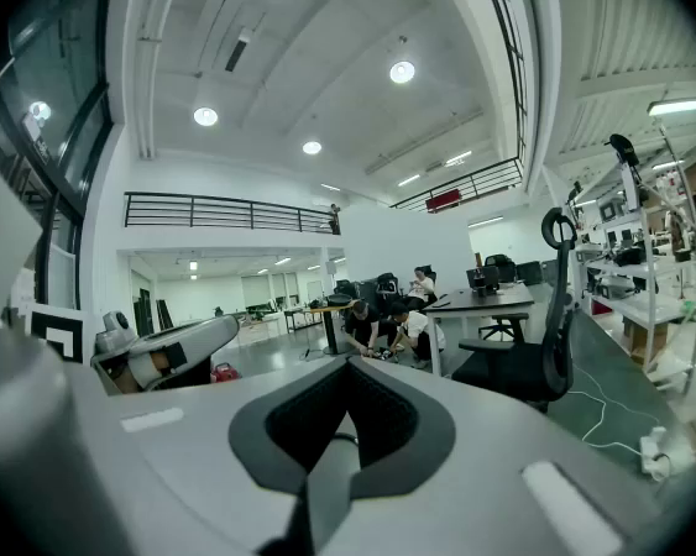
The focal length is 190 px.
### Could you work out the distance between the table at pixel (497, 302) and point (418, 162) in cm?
823 cm

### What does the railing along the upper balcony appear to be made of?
Black-painted metal

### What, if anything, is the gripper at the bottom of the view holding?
The gripper doesn't appear to be holding anything.

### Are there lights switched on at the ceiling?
Yes, several are on

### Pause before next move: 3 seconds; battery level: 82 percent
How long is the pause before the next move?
The pause before the next move is 3 seconds.

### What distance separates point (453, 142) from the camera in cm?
About 567 cm.

